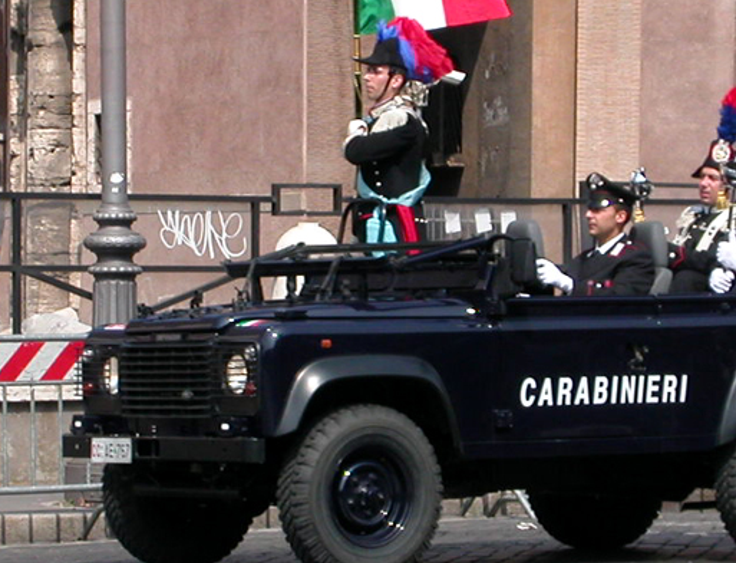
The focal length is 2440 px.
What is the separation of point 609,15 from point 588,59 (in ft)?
1.98

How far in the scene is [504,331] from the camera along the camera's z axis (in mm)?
11888

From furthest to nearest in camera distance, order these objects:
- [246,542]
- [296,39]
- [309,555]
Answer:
[296,39]
[246,542]
[309,555]

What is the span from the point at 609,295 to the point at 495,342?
2.77 ft

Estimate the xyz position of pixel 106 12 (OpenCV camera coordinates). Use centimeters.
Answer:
(-171, -176, 1606)

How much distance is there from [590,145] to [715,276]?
1630cm

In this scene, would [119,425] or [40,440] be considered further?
[40,440]

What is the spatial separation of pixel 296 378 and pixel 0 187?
28031 mm

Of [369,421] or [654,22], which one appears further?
[654,22]

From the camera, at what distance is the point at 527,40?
97.4 feet

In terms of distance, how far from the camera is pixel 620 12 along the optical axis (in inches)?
1163

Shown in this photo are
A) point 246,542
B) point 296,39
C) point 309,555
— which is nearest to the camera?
point 309,555

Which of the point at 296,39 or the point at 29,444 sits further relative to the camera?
the point at 296,39

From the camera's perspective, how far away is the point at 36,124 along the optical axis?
1347 inches

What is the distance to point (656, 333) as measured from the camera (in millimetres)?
12286

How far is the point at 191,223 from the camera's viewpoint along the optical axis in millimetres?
21946

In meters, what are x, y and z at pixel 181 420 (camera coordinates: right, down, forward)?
(-0.90, 0.66, 11.70)

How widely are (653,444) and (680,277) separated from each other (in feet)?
4.51

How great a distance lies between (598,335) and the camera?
39.8 feet

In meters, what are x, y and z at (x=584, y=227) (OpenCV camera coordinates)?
(1.99, -0.49, 22.46)

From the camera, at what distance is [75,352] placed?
52.3 ft

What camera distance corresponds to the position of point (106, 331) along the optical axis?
40.8 feet

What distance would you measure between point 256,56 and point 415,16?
209 inches
